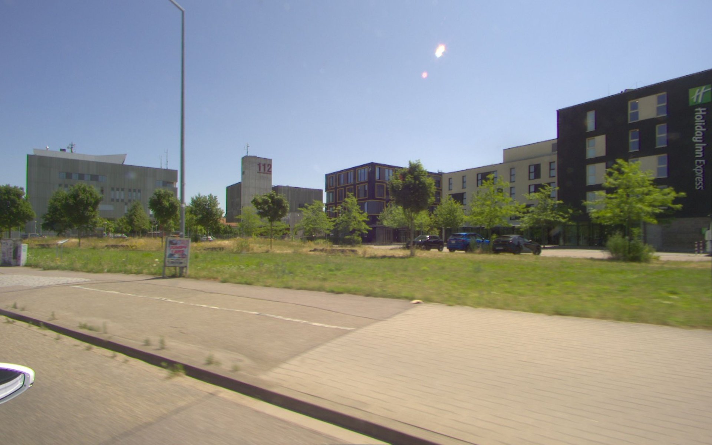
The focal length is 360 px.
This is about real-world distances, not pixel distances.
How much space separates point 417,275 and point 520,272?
4508 mm

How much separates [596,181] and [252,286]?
4410cm

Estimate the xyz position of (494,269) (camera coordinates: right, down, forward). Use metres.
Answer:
(5.66, 1.58, 14.92)

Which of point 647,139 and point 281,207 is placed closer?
point 281,207

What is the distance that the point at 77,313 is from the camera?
21.3 ft

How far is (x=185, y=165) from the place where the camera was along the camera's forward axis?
11.8 metres

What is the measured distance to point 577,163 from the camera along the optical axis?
42847 millimetres

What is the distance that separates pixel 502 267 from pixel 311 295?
10260 millimetres

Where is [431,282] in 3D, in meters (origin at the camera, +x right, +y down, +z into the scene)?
(2.21, 1.49, 10.71)

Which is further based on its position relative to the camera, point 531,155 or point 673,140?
point 531,155

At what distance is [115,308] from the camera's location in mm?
6714

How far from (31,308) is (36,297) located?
5.19 ft

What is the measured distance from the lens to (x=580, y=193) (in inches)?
1676

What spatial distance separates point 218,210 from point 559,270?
44354mm

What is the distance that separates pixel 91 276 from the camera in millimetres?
12219

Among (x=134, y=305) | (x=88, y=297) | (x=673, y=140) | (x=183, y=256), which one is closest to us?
(x=134, y=305)

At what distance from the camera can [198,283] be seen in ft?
33.1

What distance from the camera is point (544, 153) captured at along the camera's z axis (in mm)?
58716

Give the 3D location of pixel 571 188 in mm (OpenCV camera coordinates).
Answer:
(25624, -4703, 43419)

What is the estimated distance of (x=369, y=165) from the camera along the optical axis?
74.5 m

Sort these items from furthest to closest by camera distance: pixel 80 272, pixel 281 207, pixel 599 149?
1. pixel 599 149
2. pixel 281 207
3. pixel 80 272

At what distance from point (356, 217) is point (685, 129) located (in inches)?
1335

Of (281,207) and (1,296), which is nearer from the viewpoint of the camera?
(1,296)
